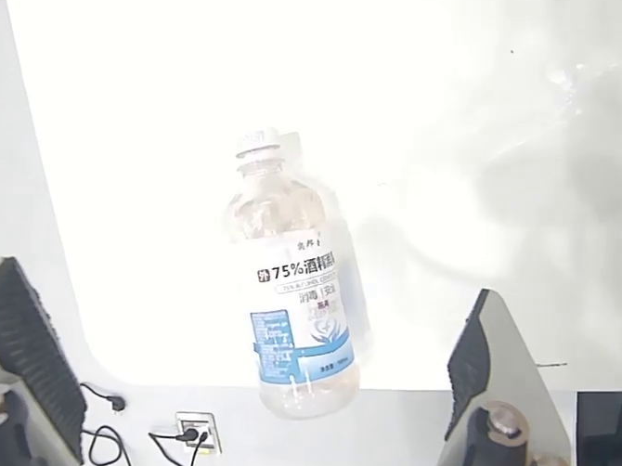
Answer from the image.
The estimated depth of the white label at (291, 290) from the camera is 0.250 m.
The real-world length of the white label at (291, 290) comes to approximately 0.085 m.
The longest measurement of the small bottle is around 0.183 m.
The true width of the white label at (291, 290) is 0.053 m.
